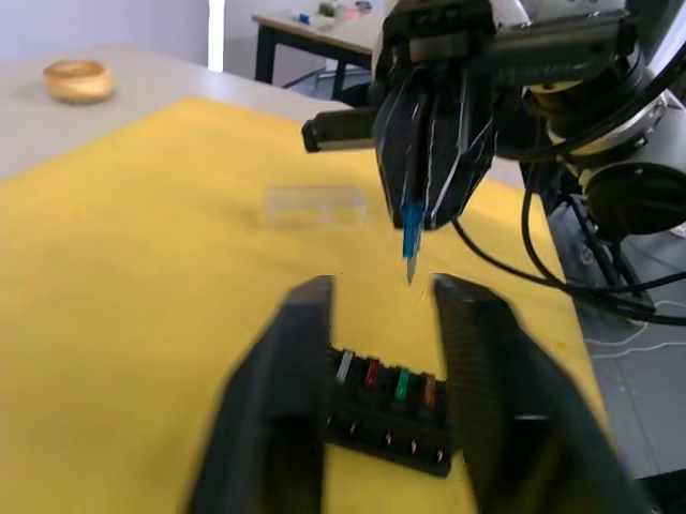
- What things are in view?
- robot arm, gripper fingers, black block with coloured pieces, clear tray, round tan object, yellow mat, cables, tables
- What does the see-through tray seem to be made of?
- It seems to be made of clear plastic.
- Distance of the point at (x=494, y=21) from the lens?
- approx. 0.145 meters
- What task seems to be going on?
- robot arms handling small coloured parts
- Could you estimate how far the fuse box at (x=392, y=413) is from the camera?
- approx. 0.229 meters
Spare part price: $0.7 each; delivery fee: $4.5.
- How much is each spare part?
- Each spare part is $0.7.
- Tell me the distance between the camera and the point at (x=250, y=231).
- approx. 0.360 meters
